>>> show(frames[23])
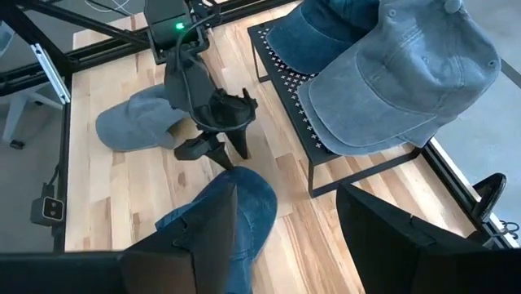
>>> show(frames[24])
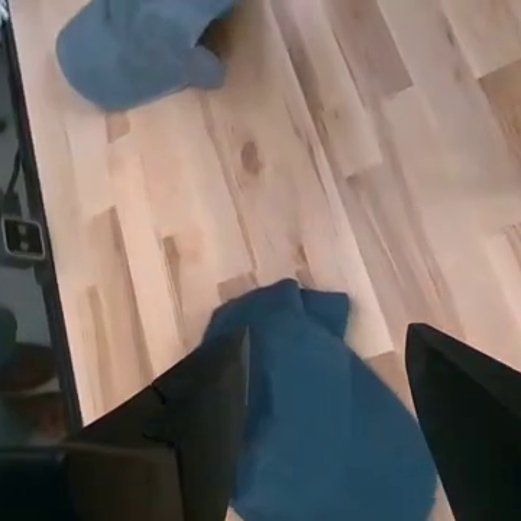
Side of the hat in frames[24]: left.
